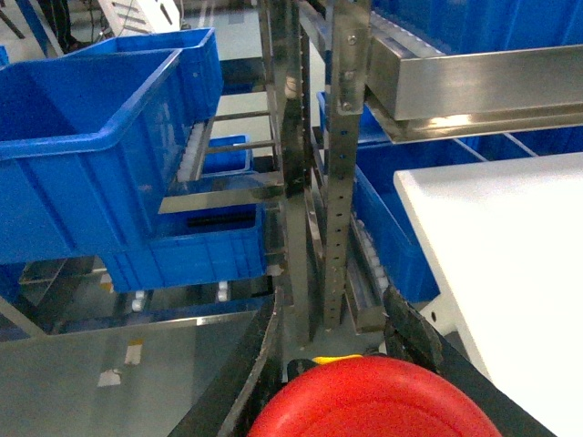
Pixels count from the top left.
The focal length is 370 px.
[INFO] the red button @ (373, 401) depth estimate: 6.3 cm
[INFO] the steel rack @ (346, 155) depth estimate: 64.4 cm
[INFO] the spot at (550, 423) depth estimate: 31.4 cm
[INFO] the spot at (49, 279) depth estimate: 101.2 cm
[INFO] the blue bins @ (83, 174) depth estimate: 40.8 cm
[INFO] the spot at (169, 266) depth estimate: 94.3 cm
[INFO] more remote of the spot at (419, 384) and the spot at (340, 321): The spot at (340, 321)
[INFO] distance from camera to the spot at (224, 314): 92.9 cm
